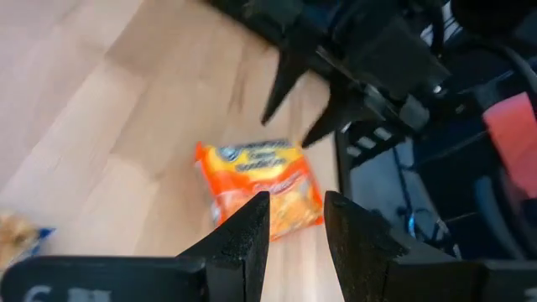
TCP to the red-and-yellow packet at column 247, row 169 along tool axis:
15.9 centimetres.
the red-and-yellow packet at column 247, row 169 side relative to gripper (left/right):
Left.
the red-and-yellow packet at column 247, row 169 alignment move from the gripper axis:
Left 3.5 centimetres; down 5.4 centimetres.
